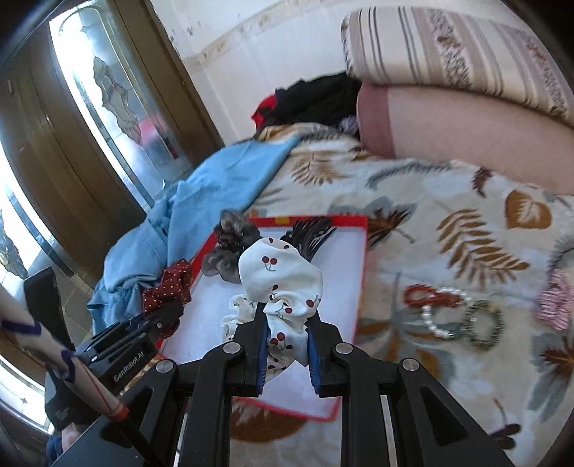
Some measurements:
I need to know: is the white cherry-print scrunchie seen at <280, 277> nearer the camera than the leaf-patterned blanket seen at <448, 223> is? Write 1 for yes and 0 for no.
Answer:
1
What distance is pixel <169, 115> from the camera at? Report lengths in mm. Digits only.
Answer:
862
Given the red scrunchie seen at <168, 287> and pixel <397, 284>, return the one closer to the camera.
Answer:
red scrunchie seen at <168, 287>
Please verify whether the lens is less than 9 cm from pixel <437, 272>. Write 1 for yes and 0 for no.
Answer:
0
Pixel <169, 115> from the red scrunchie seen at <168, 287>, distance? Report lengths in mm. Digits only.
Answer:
1080
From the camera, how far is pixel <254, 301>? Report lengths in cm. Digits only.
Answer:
11.6
